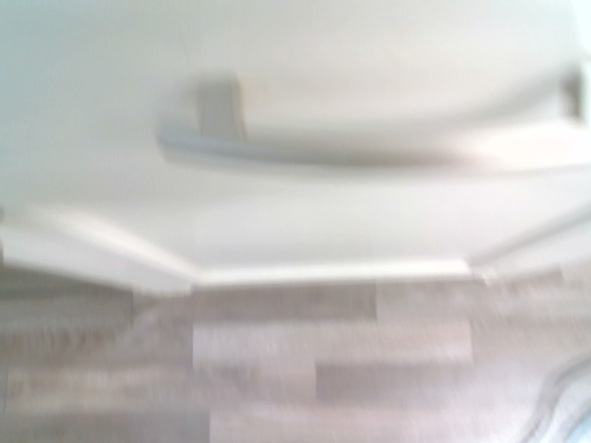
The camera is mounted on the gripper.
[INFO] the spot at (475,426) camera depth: 84.4 cm
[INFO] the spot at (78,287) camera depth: 87.6 cm
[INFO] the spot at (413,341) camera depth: 85.8 cm
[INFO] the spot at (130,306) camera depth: 87.1 cm
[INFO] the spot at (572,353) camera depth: 85.3 cm
